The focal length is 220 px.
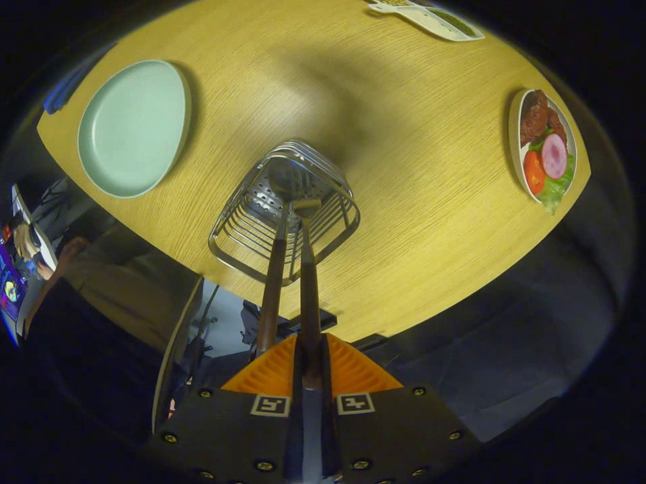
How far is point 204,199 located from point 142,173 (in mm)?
98

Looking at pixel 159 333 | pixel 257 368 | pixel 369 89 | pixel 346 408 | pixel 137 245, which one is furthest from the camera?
pixel 137 245

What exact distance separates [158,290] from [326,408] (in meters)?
0.493

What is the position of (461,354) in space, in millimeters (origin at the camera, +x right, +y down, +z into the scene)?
(416, 371, 471)

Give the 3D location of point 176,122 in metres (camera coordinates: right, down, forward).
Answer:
(-0.150, -0.148, 0.159)

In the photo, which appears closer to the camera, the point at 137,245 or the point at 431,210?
the point at 431,210

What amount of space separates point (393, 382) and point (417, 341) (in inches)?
23.28

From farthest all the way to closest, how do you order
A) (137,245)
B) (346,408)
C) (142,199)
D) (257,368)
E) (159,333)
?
1. (137,245)
2. (159,333)
3. (142,199)
4. (257,368)
5. (346,408)

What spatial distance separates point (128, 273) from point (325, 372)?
0.477 meters

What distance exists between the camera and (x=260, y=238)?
0.258 m

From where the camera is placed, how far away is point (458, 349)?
489mm

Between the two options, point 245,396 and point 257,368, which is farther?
point 257,368

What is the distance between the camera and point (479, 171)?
20.1cm

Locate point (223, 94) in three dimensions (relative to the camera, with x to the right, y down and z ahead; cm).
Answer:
(-9.5, -17.0, 15.3)

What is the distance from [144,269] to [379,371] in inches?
20.20

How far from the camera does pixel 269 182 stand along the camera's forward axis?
0.695 ft

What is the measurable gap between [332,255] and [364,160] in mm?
139

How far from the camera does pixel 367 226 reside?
254mm

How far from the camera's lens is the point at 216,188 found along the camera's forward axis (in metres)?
0.222

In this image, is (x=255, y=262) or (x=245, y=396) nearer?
(x=245, y=396)

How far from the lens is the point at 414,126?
17.8cm

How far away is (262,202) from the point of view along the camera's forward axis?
0.227 metres

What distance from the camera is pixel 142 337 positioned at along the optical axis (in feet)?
0.918
